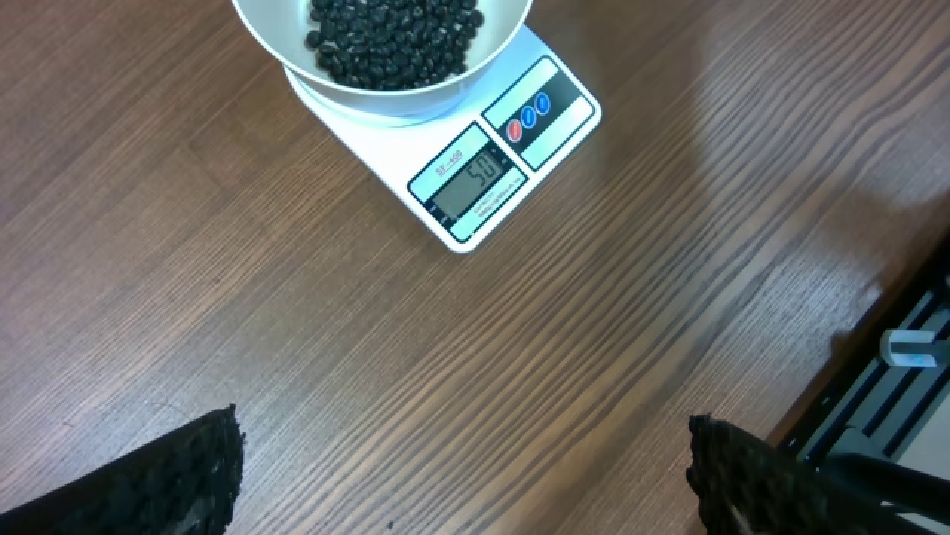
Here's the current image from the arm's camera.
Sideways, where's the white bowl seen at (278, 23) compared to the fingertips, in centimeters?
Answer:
It's 11.9 cm to the left.
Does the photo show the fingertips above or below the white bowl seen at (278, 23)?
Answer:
The fingertips appear below the white bowl seen at (278, 23) in the photo.
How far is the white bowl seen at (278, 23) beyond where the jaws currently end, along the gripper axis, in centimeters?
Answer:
The white bowl seen at (278, 23): 25.0 cm.
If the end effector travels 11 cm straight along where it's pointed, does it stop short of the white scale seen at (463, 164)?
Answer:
Yep
